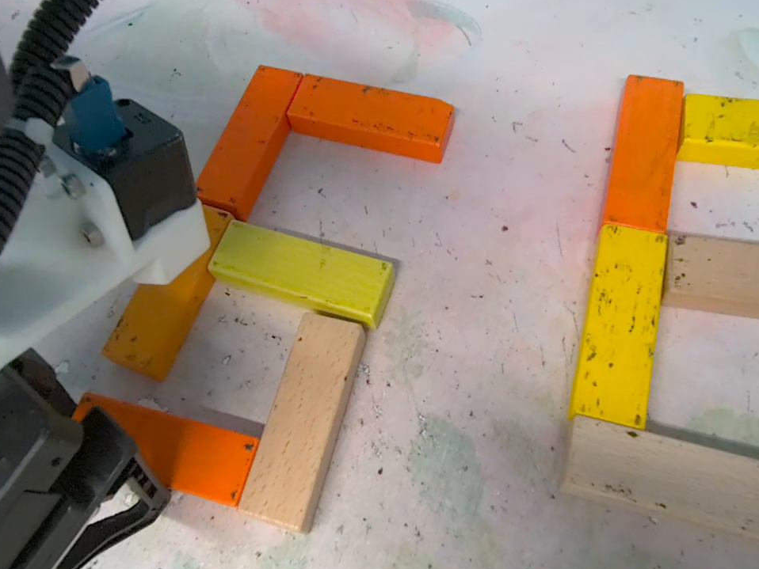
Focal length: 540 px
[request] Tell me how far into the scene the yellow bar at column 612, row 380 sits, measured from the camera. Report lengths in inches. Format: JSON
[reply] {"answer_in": 9.0}
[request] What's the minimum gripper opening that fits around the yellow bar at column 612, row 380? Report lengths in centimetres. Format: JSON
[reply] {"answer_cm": 3.1}
